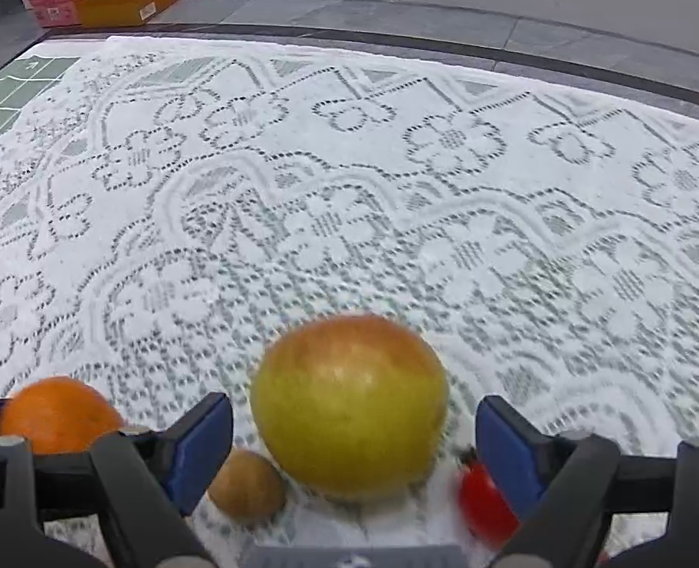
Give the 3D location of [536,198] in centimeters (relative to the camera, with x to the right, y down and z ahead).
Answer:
(9.9, -4.5, 29.1)

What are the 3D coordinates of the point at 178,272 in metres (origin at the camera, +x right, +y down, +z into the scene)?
(-0.088, -0.006, 0.286)

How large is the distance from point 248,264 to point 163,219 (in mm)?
70

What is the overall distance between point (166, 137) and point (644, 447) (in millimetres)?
342

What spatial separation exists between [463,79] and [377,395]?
278 millimetres

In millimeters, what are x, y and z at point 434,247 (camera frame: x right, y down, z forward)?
(42, -17, 278)

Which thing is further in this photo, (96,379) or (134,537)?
(96,379)

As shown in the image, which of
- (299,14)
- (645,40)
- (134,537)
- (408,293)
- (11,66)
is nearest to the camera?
(134,537)

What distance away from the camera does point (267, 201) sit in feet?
1.03

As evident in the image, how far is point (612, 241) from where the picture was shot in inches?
10.49

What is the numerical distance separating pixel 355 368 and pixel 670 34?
1.38 m

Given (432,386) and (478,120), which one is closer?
(432,386)

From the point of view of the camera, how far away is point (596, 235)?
0.885 feet

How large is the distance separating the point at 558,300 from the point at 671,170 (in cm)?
12.8

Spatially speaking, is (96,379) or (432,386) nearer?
(432,386)

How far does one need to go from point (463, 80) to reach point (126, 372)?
285 mm

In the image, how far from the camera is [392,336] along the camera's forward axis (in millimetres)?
182

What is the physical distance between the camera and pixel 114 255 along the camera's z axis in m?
0.30

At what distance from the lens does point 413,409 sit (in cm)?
17.2

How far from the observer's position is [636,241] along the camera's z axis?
264mm

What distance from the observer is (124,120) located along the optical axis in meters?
0.40

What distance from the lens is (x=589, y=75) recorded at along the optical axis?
1.11 meters

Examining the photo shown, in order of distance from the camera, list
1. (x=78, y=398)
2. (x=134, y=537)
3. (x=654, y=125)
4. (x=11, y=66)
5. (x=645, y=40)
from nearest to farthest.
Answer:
1. (x=134, y=537)
2. (x=78, y=398)
3. (x=654, y=125)
4. (x=11, y=66)
5. (x=645, y=40)
